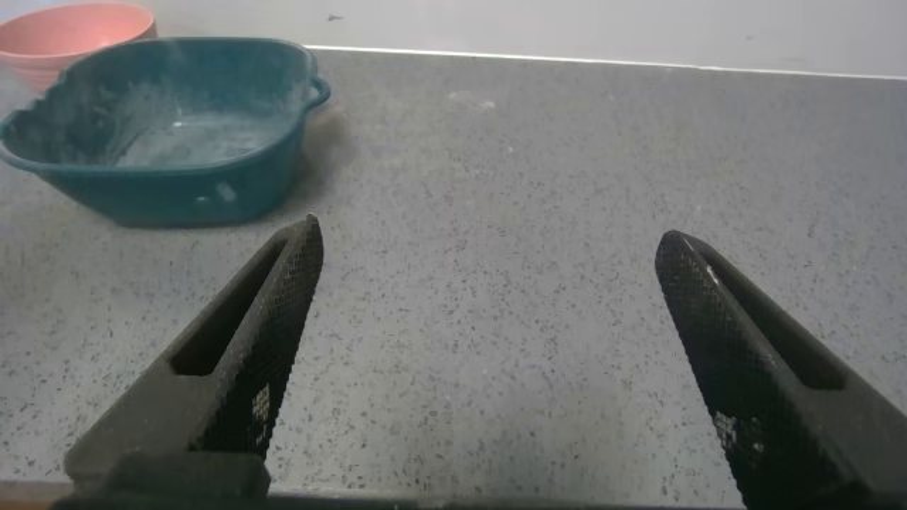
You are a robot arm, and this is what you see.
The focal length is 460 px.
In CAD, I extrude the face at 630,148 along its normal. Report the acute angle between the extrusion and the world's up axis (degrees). 0
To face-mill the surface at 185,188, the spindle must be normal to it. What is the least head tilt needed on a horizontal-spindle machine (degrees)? 20
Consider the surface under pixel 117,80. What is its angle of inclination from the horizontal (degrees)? 69
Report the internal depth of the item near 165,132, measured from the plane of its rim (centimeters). 7.4
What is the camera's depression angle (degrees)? 45
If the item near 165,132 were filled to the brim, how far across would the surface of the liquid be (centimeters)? 20.6
